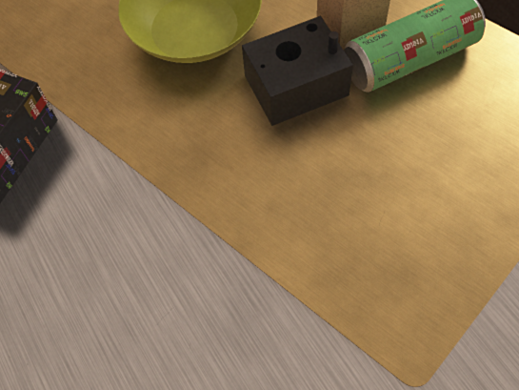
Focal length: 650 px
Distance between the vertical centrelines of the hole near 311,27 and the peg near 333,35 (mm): 35 mm
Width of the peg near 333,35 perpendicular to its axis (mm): 9 mm
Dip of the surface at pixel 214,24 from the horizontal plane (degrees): 0 deg
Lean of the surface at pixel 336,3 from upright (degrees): 0 deg
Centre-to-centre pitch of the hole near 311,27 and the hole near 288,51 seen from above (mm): 37 mm
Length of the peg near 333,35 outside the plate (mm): 22 mm
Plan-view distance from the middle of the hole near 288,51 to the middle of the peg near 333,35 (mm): 42 mm
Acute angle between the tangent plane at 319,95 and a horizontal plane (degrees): 90 deg
